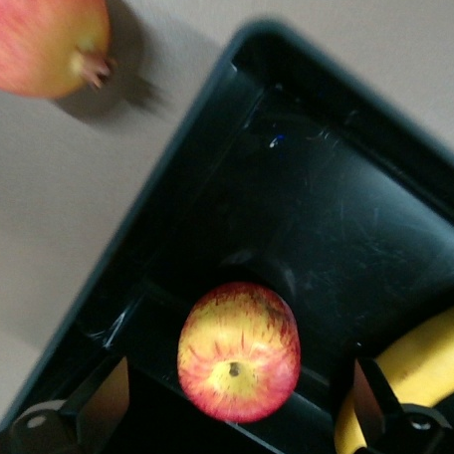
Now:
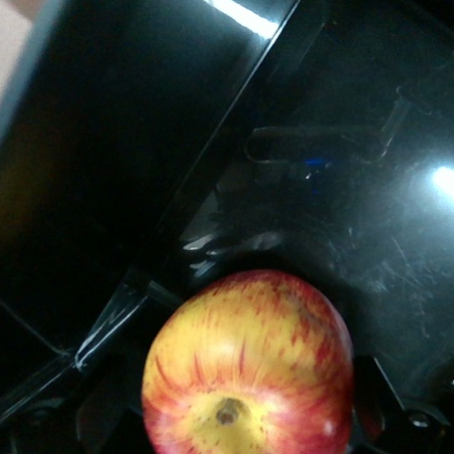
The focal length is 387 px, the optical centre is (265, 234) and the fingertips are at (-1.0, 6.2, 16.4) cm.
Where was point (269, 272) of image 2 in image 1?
[244, 284]
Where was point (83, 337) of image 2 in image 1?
[107, 325]
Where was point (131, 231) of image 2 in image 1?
[145, 256]
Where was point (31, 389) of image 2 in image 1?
[73, 370]
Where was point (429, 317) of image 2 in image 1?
[339, 304]
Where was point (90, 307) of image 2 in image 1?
[114, 305]
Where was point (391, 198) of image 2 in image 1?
[313, 232]
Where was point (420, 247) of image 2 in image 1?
[332, 261]
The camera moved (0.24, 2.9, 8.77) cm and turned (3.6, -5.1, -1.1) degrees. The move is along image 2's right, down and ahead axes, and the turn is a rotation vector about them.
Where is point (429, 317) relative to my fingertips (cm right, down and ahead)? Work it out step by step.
Match in image 1: (339, 304)
Lens distortion: small
Without the rotation = (339, 304) rotated by (-3.6, 5.1, 1.1) degrees = (375, 333)
Parallax in x = 375 - 429 = -54 px
Pixels from centre = 375 - 265 = 110 px
Depth = (focal length × move right - pixels from centre × move ahead) / parallax = (387 × 0.24 - 110 × 8.77) / (-54) = (92.88 - 964.7) / (-54) = -871.82 / (-54) = 16.1 cm
Right of the camera = (x - centre x) × depth / focal length = (429 - 265) × 16.1 / 387 = 6.8 cm
Down from the camera = (y - centre y) × depth / focal length = (317 - 234) × 16.1 / 387 = 3.5 cm
From the fingertips = (right, down, depth) - fingertips = (6.8, 3.5, 16.1) - (-1.0, 6.2, 16.4) = (7.8, -2.7, -0.3) cm
Between the fingers? no
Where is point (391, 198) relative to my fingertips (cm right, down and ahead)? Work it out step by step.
Match in image 1: (313, 232)
Lens distortion: small
Without the rotation = (313, 232) rotated by (-3.6, 5.1, 1.1) degrees = (348, 258)
Parallax in y = 258 - 198 = 60 px
Pixels from centre = 258 - 234 = 24 px
Depth = (focal length × move down - pixels from centre × move ahead) / parallax = (387 × 2.9 - 24 × 8.77) / 60 = (1122.3 - 210.48) / 60 = 911.82 / 60 = 15.2 cm
Right of the camera = (x - centre x) × depth / focal length = (391 - 265) × 15.2 / 387 = 4.9 cm
Down from the camera = (y - centre y) × depth / focal length = (198 - 234) × 15.2 / 387 = -1.4 cm
From the fingertips = (right, down, depth) - fingertips = (4.9, -1.4, 15.2) - (-1.0, 6.2, 16.4) = (5.9, -7.6, -1.2) cm
Between the fingers? no
